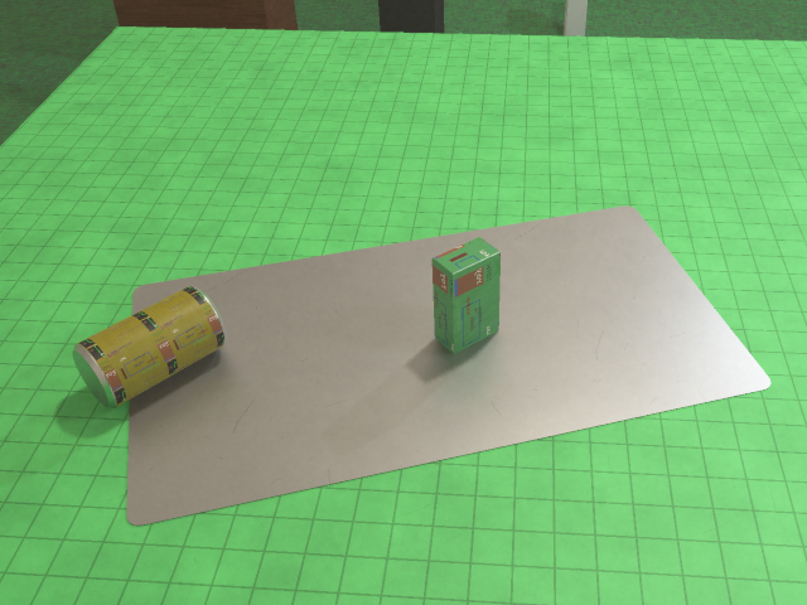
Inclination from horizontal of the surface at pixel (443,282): 90 deg
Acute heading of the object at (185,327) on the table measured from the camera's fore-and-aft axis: 50 deg
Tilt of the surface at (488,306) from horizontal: 90 deg
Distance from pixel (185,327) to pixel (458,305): 249 mm
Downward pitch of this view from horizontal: 39 deg
